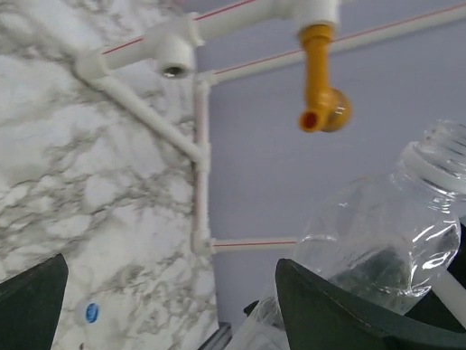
**Is the small blue cap at (x=91, y=313) most distant from the right or left edge of the photo?**
Right.

**If the bottle at (x=382, y=244) and the small blue cap at (x=91, y=313) were lined up directly in front of the lens without changing how far each is from it, which would stay fully visible, the bottle at (x=382, y=244) or the small blue cap at (x=91, y=313)?**
The bottle.

**Someone ordered these by distance from the lens, farthest first: the small blue cap at (x=91, y=313), then the bottle at (x=382, y=244). Is that wrong or correct?**
Correct.

**Would the bottle at (x=382, y=244) sit on the left once the photo is rotated through 180 degrees?**
Yes.

**Suppose a robot labels objects in order along a horizontal pass, and the bottle at (x=382, y=244) gets an earlier label than the small blue cap at (x=91, y=313). Did it start at the right or left?**
Right.

